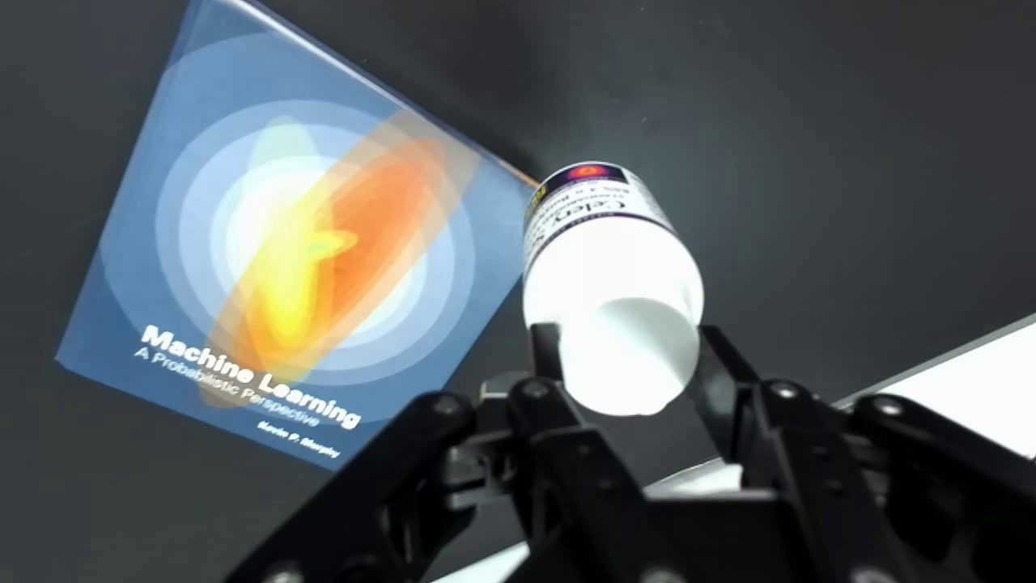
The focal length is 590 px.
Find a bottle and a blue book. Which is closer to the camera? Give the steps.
Bottle: pixel (613, 278), depth ~ 15.6 cm
Blue book: pixel (307, 264), depth ~ 33.5 cm
Comparison: 15.6 < 33.5
Closer to the camera: bottle
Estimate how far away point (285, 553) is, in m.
0.081
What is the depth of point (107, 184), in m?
0.346
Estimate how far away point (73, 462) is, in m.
0.438
